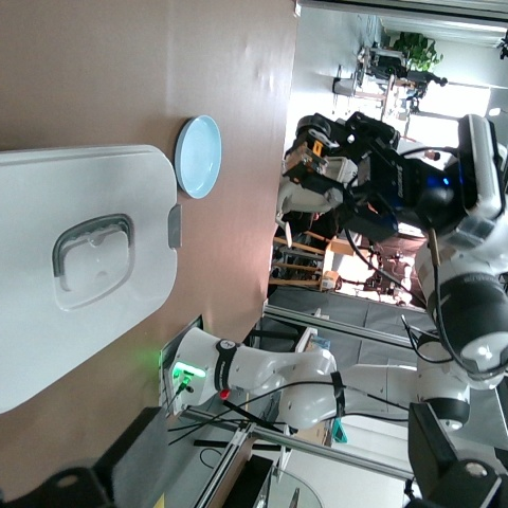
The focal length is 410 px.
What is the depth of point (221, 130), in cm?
102.0
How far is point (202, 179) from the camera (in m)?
0.97
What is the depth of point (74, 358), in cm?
44.4
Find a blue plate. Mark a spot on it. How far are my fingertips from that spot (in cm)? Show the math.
Where the fingertips would meet: at (290, 413), depth ≈ 16.4 cm
Blue plate: at (199, 143), depth ≈ 92.0 cm
Forward = object depth - fingertip depth = 92.0 - 16.4 = 75.6 cm
Right of the fingertips ≈ -25.3 cm
Down from the fingertips ≈ -32.1 cm
Distance = √(forward² + right² + down²) = √(75.6² + (-25.3)² + (-32.1)²) = 85.9 cm
